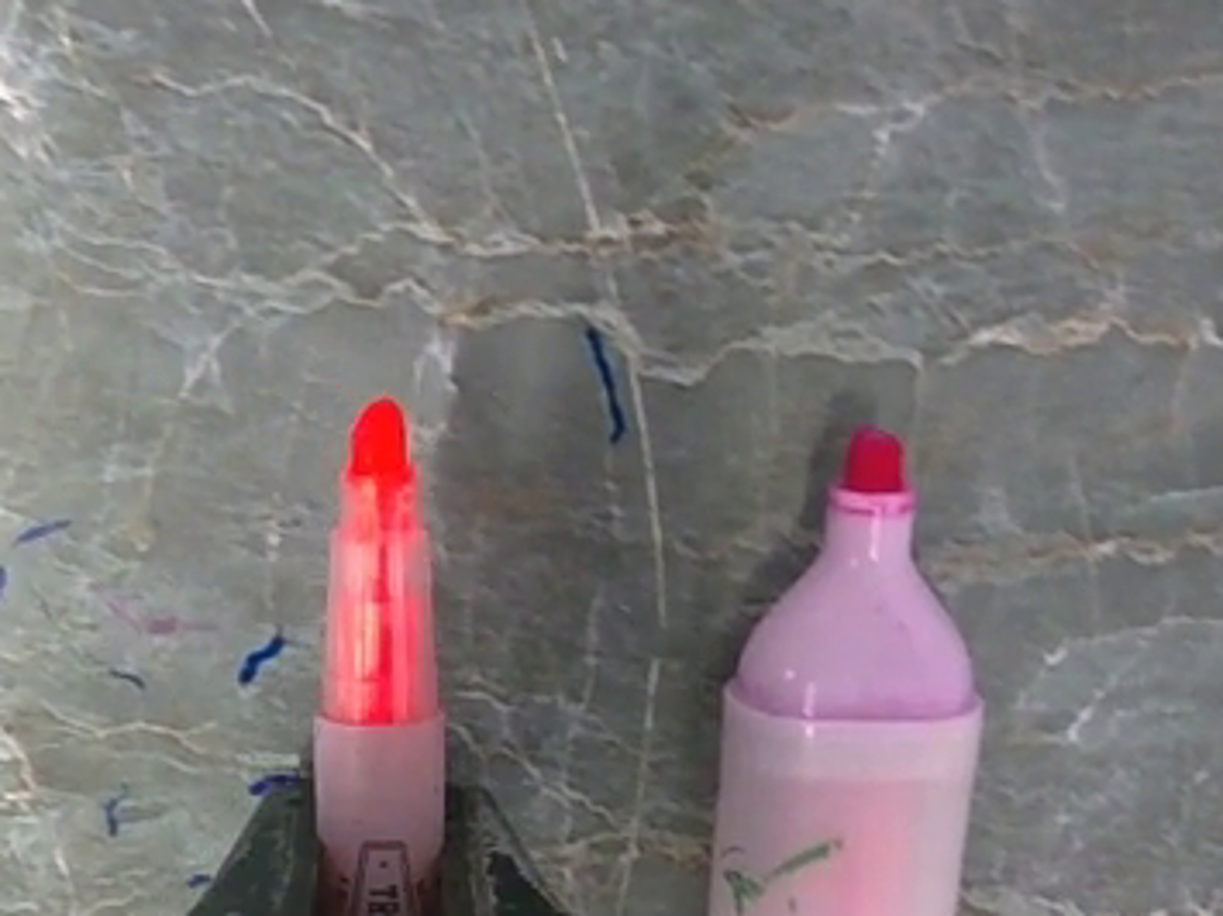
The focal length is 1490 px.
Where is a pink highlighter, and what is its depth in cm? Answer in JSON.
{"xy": [852, 697], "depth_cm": 13.2}
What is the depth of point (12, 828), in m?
0.15
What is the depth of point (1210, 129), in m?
0.13
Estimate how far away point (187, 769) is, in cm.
15.2
